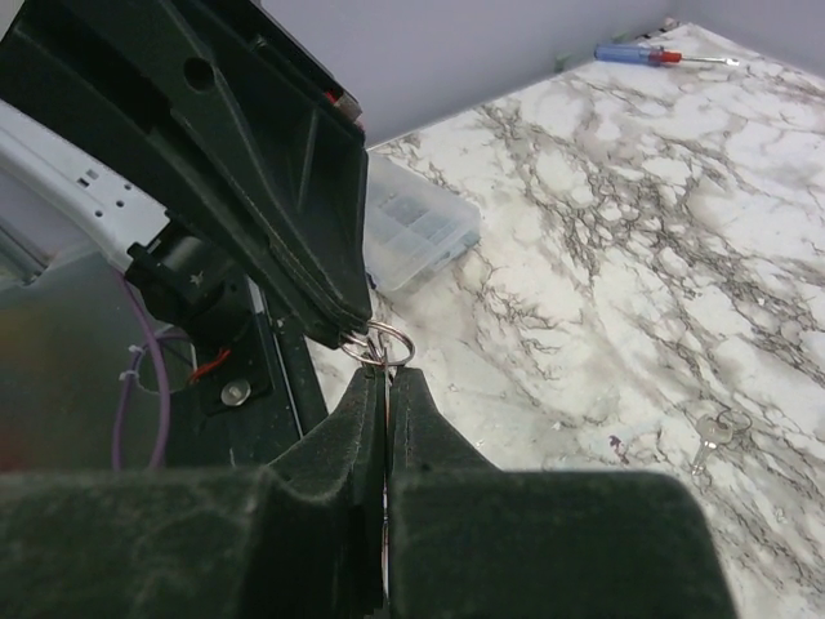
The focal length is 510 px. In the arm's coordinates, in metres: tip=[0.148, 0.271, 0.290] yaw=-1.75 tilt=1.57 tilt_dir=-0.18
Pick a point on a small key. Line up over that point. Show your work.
Small key: pixel (714, 432)
Going straight down, the gripper lands at: (477, 587)
Gap right in the image: about 0.194 m
Gap up in the image: about 0.097 m
Image right, in the arm's axes = (cos(yaw), sin(yaw)) = (cos(-1.75), sin(-1.75)) = (-0.178, -0.984)
Image up, in the arm's axes = (-sin(yaw), cos(yaw)) = (0.984, -0.178)
Move = gap right * image right + gap up * image up = 0.194 * (-0.178, -0.984) + 0.097 * (0.984, -0.178) = (0.061, -0.208) m
Target = tip + move = (0.148, 0.271) + (0.061, -0.208) = (0.209, 0.063) m
Length of the move = sqrt(0.061^2 + (-0.208)^2) = 0.217 m
Already lined up (within 0.02 m)? 0.217 >= 0.02, so no
